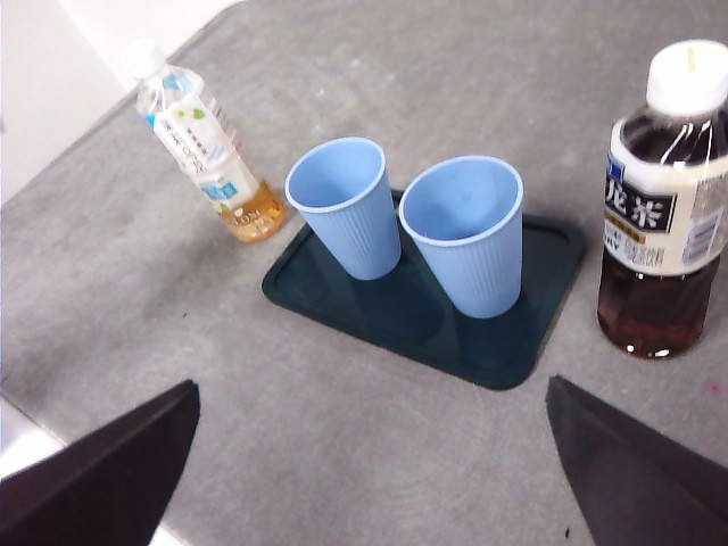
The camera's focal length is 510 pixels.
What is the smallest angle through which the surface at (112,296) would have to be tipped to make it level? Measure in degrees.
0 degrees.
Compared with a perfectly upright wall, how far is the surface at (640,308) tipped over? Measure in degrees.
2 degrees.
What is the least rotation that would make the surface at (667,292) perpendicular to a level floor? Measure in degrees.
3 degrees.
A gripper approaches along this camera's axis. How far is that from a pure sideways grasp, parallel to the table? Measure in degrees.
48 degrees.
